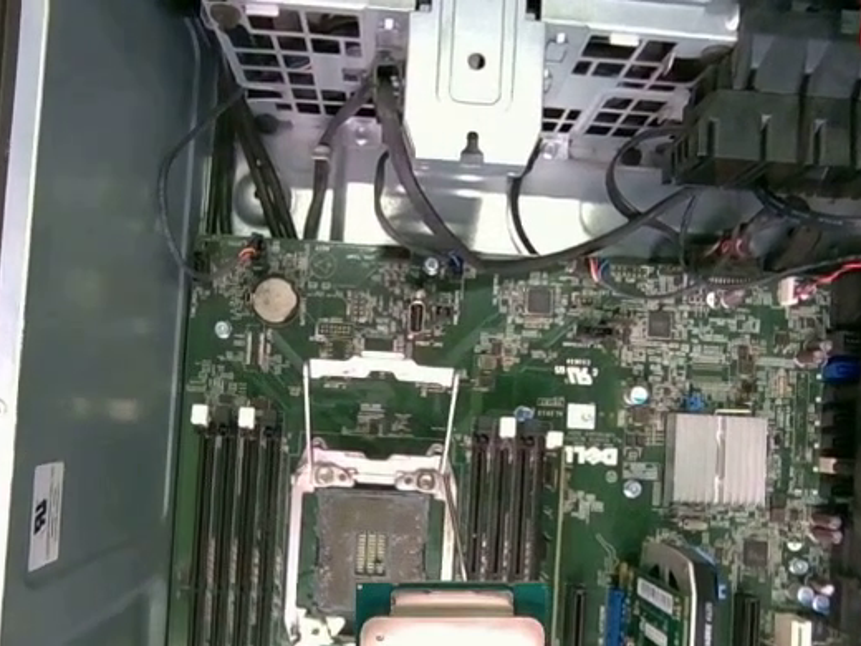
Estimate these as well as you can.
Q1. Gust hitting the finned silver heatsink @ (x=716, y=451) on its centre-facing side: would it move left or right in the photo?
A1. right

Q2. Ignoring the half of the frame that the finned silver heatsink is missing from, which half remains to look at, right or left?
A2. right

